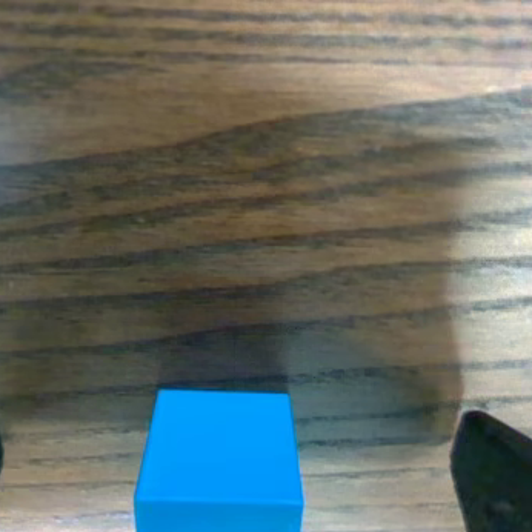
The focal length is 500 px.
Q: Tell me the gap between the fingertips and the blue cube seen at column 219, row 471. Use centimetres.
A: 1.8
